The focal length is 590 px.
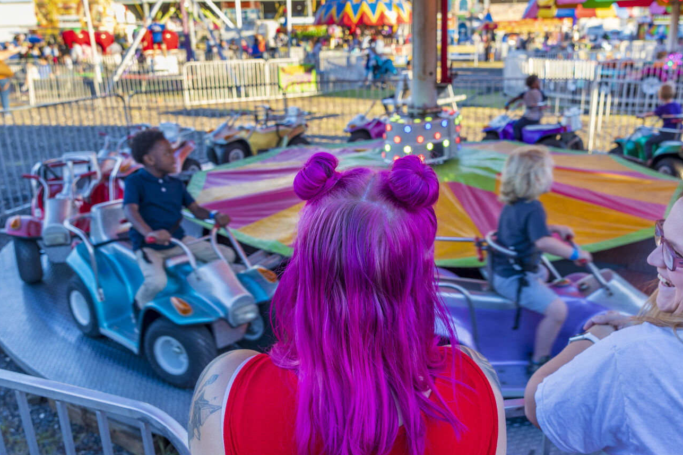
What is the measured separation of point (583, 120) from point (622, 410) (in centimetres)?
1252

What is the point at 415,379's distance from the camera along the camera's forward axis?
0.94 metres

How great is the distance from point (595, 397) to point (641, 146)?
765cm

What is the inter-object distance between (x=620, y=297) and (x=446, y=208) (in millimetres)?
1508

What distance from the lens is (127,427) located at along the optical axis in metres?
3.23

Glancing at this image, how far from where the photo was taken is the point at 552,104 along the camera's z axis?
14812 millimetres

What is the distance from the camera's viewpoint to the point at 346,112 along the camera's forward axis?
47.7ft

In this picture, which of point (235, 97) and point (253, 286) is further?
point (235, 97)

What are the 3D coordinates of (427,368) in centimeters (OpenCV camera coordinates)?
(15, 24, 98)

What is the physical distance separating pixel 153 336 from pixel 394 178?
9.38 ft

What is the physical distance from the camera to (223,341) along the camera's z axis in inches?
134

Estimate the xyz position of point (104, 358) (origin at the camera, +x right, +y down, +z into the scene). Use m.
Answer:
(-1.51, 0.84, 3.83)

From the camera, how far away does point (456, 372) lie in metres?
1.00

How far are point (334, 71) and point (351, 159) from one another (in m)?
15.6

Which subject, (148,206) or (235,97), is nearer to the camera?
(148,206)

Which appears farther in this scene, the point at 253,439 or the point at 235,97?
the point at 235,97

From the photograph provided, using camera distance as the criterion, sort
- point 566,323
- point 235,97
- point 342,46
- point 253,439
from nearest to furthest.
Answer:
point 253,439 < point 566,323 < point 235,97 < point 342,46

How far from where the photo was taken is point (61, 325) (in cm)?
429

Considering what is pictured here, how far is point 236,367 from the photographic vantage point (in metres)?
0.99

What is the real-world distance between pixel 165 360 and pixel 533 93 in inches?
276

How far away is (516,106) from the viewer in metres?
10.0

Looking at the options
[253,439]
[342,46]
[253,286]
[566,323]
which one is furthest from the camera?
[342,46]

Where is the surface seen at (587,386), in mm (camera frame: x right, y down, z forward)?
(456, 295, 1056)
